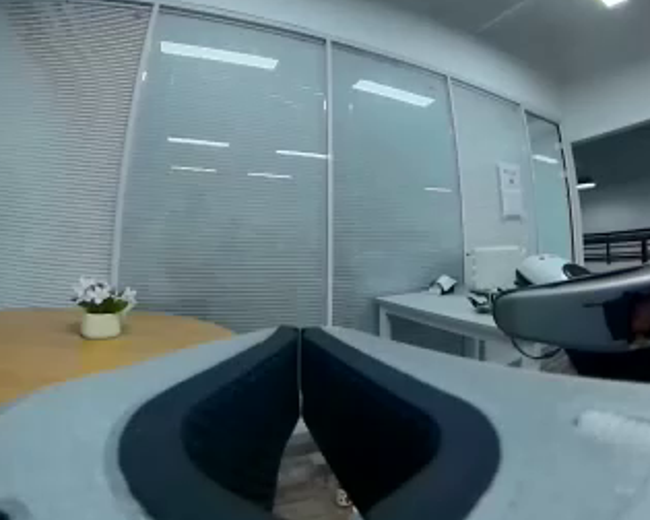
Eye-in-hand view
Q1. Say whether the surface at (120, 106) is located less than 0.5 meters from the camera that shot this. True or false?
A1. False.

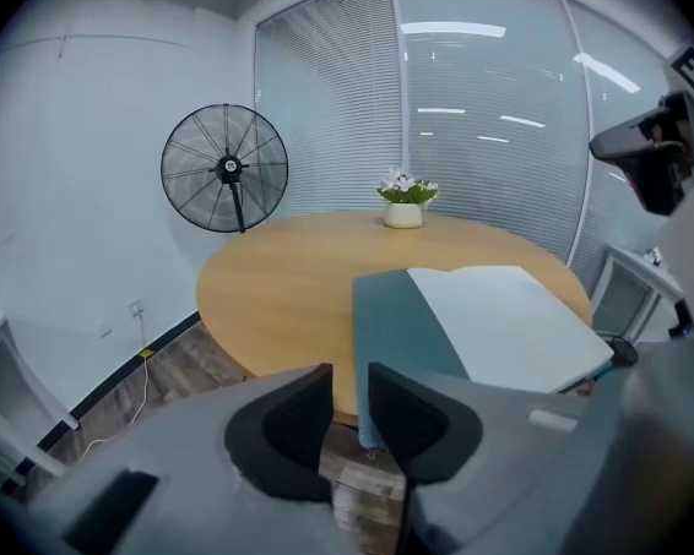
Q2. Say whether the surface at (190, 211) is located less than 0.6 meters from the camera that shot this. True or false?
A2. False.

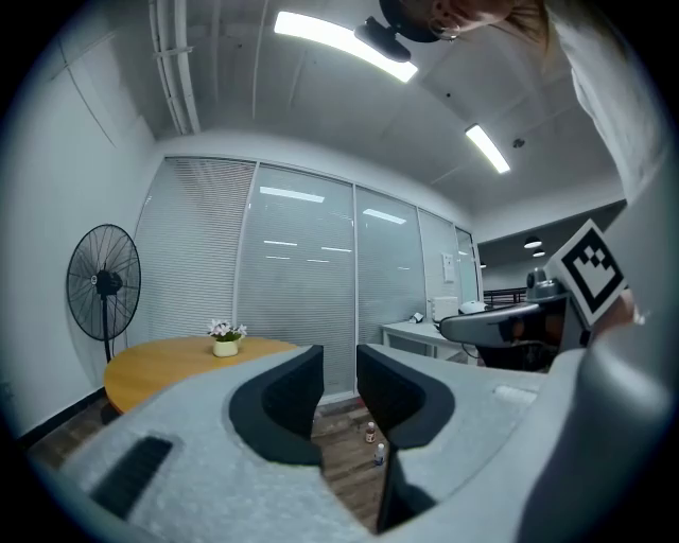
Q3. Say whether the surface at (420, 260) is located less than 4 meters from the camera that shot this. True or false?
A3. True.

